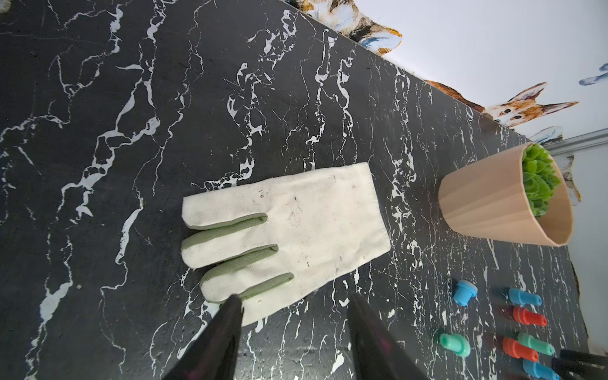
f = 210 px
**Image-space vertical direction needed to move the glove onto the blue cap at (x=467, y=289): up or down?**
down

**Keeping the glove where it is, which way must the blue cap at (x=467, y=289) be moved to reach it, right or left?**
left

